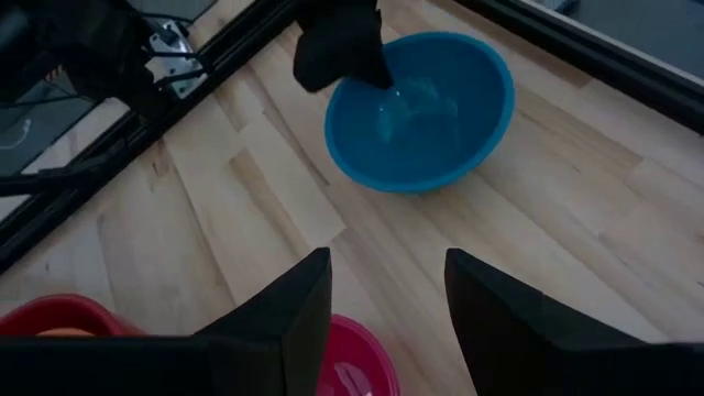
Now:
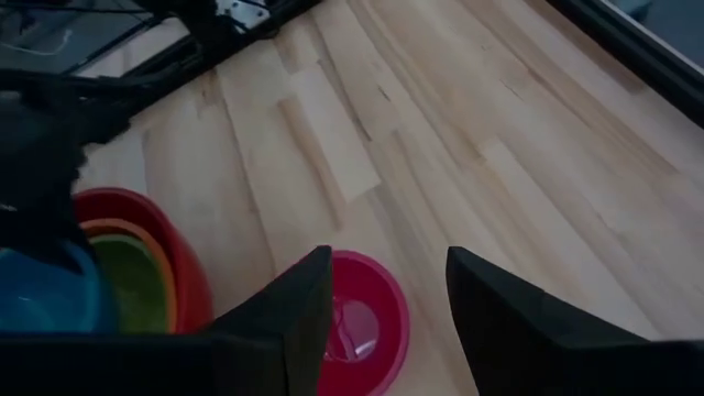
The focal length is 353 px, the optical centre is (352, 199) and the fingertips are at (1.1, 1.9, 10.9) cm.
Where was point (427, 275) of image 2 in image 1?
[416, 323]
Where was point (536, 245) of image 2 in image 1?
[522, 267]
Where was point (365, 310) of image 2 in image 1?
[354, 370]
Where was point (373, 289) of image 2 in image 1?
[357, 350]
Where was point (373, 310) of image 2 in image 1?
[362, 370]
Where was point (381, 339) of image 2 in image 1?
[373, 392]
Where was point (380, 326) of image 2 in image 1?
[372, 386]
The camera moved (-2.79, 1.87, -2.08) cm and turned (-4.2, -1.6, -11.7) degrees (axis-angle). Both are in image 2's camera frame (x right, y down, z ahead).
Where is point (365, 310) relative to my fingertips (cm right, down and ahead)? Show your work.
Match in image 1: (354, 370)
Lens distortion: small
Without the rotation = (354, 370) rotated by (4.2, 1.6, 11.7) degrees = (333, 337)
Parallax in x = 333 - 365 = -32 px
Pixels from centre = 333 - 352 = -19 px
Depth = (focal length * move right - pixels from centre * move ahead) / parallax = (353 * (-2.79) - (-19) * (-2.08)) / (-32) = (-984.87 - 39.52) / (-32) = -1024.39 / (-32) = 32.0 cm
Right of the camera = (x - centre x) * depth / focal length = (365 - 352) * 32.0 / 353 = 1.2 cm
Down from the camera = (y - centre y) * depth / focal length = (310 - 199) * 32.0 / 353 = 10.1 cm
From the fingertips = (right, down, depth) - fingertips = (1.2, 10.1, 32.0) - (1.1, 1.9, 10.9) = (0.1, 8.2, 21.1) cm
Between the fingers? no
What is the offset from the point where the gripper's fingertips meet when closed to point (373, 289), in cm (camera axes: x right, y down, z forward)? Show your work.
Match in image 1: (357, 350)
Lens distortion: small
Without the rotation = (357, 350) rotated by (4.2, 1.6, 11.7) degrees = (339, 319)
Parallax in x = 339 - 373 = -34 px
Pixels from centre = 339 - 352 = -13 px
Depth = (focal length * move right - pixels from centre * move ahead) / parallax = (353 * (-2.79) - (-13) * (-2.08)) / (-34) = (-984.87 - 27.04) / (-34) = -1011.91 / (-34) = 29.8 cm
Right of the camera = (x - centre x) * depth / focal length = (373 - 352) * 29.8 / 353 = 1.8 cm
Down from the camera = (y - centre y) * depth / focal length = (289 - 199) * 29.8 / 353 = 7.6 cm
From the fingertips = (right, down, depth) - fingertips = (1.8, 7.6, 29.8) - (1.1, 1.9, 10.9) = (0.7, 5.7, 18.9) cm
Between the fingers? no
